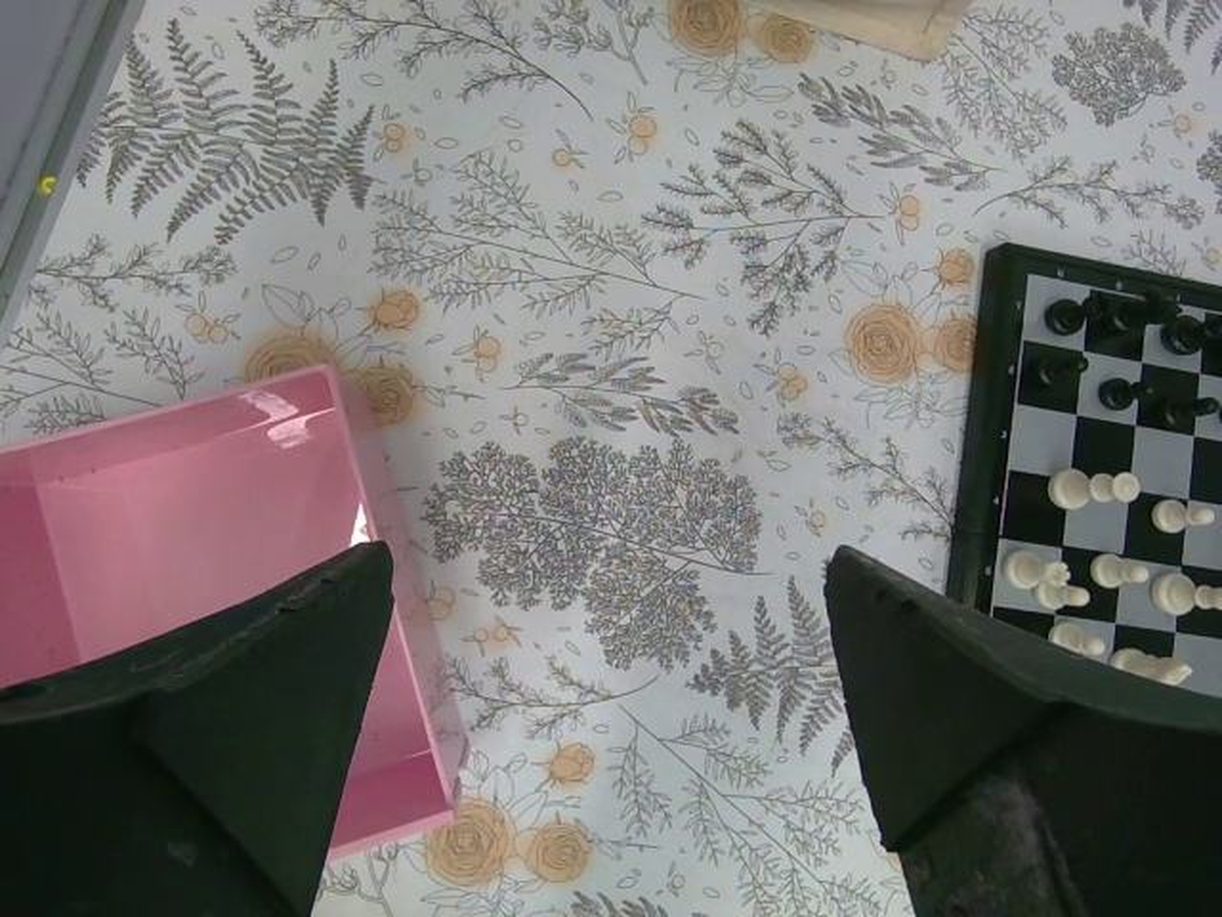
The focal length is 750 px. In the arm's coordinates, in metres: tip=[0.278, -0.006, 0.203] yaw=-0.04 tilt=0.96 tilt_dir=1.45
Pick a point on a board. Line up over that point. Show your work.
Board: pixel (1028, 430)
Going straight down, the gripper lands at: (559, 543)
Gap right in the image: about 0.221 m
Gap up in the image: about 0.055 m
Image right, in the arm's axes = (cos(yaw), sin(yaw)) = (cos(-0.04), sin(-0.04)) = (0.999, -0.040)
Image up, in the arm's axes = (-sin(yaw), cos(yaw)) = (0.040, 0.999)
Move = gap right * image right + gap up * image up = 0.221 * (0.999, -0.040) + 0.055 * (0.040, 0.999) = (0.223, 0.046) m
Target = tip + move = (0.278, -0.006) + (0.223, 0.046) = (0.501, 0.040) m
Length of the move = sqrt(0.223^2 + 0.046^2) = 0.228 m
Lined up to begin with (within 0.02 m)? 0.228 >= 0.02, so no
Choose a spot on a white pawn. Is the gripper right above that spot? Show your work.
White pawn: pixel (1066, 486)
Going straight down, the gripper lands at: (559, 543)
Gap right in the image: about 0.235 m
Gap up in the image: about 0.028 m
Image right, in the arm's axes = (cos(yaw), sin(yaw)) = (cos(-0.04), sin(-0.04)) = (0.999, -0.040)
Image up, in the arm's axes = (-sin(yaw), cos(yaw)) = (0.040, 0.999)
Move = gap right * image right + gap up * image up = 0.235 * (0.999, -0.040) + 0.028 * (0.040, 0.999) = (0.236, 0.019) m
Target = tip + move = (0.278, -0.006) + (0.236, 0.019) = (0.514, 0.013) m
Length of the move = sqrt(0.236^2 + 0.019^2) = 0.237 m
Lined up (within 0.02 m)? 0.237 >= 0.02, so no
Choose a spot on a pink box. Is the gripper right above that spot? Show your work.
Pink box: pixel (149, 520)
Going straight down, the gripper lands at: (559, 543)
Gap right in the image: about -0.176 m
Gap up in the image: about 0.009 m
Image right, in the arm's axes = (cos(yaw), sin(yaw)) = (cos(-0.04), sin(-0.04)) = (0.999, -0.040)
Image up, in the arm's axes = (-sin(yaw), cos(yaw)) = (0.040, 0.999)
Move = gap right * image right + gap up * image up = -0.176 * (0.999, -0.040) + 0.009 * (0.040, 0.999) = (-0.175, 0.016) m
Target = tip + move = (0.278, -0.006) + (-0.175, 0.016) = (0.103, 0.010) m
Length of the move = sqrt((-0.175)^2 + 0.016^2) = 0.176 m
Lined up (within 0.02 m)? 0.176 >= 0.02, so no
